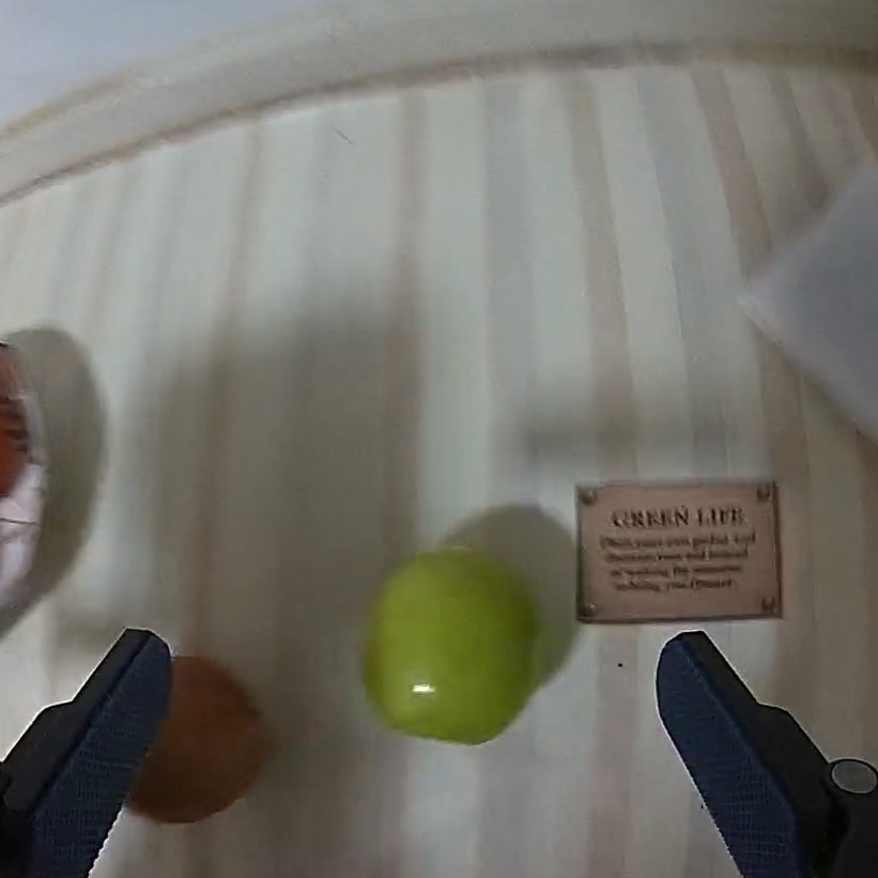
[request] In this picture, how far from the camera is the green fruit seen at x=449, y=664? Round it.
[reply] 7 in.
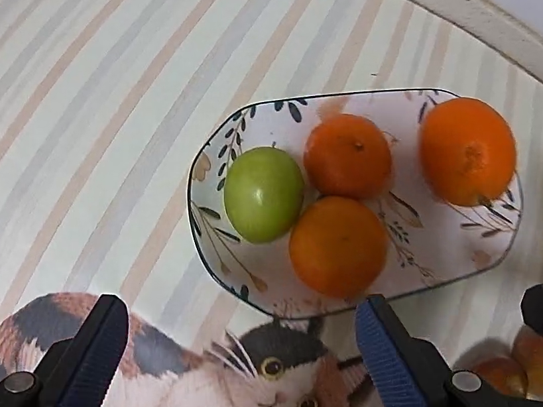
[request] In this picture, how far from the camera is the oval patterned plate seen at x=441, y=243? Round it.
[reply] 12 in.
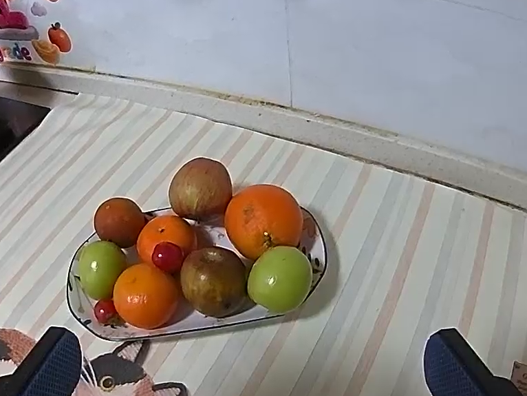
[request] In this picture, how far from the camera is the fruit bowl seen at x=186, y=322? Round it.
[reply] 16 in.
